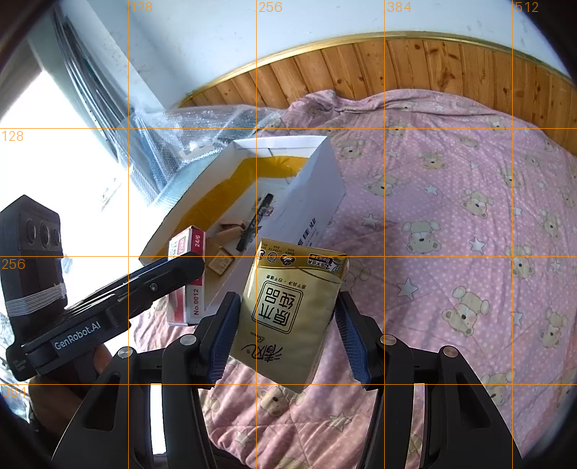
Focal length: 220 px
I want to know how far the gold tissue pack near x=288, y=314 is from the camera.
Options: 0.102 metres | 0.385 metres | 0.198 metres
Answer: 0.102 metres
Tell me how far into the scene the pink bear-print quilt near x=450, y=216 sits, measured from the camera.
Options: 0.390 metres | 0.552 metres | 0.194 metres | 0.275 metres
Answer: 0.275 metres
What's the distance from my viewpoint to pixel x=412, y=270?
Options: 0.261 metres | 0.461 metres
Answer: 0.261 metres
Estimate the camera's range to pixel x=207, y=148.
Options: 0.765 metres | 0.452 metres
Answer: 0.765 metres
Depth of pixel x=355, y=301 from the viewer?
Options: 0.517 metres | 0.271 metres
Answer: 0.271 metres
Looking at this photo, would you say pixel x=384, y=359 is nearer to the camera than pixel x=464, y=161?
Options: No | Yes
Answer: Yes
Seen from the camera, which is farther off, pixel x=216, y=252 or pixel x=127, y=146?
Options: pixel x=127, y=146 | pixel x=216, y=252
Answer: pixel x=127, y=146
